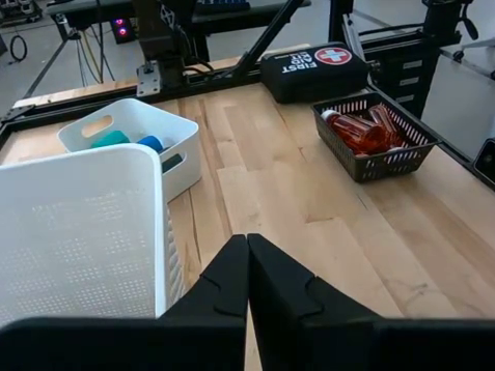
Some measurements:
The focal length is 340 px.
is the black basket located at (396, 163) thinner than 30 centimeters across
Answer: Yes
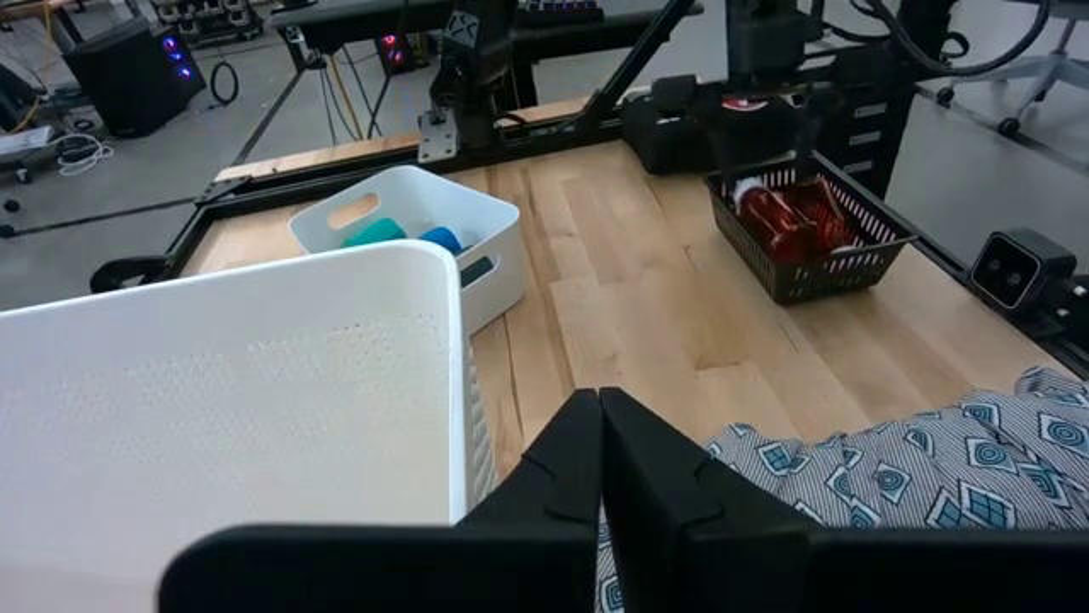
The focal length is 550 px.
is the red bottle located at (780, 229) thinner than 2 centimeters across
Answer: No
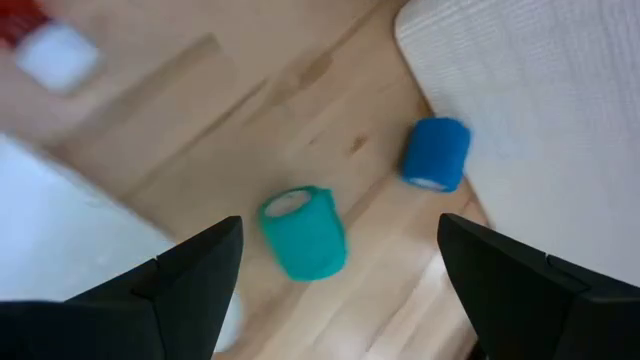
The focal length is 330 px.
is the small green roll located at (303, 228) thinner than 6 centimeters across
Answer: Yes
